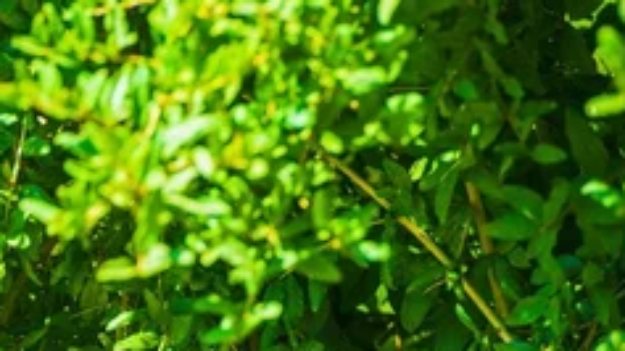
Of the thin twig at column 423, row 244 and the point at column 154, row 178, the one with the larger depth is the thin twig at column 423, row 244.
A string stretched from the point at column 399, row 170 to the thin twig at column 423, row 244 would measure 0.07 m.
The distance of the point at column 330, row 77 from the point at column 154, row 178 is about 0.12 m.
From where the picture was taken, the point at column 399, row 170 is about 1.99 m away.
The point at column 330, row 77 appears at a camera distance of 1.81 m.
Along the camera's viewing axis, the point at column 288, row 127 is 1.82 m out.
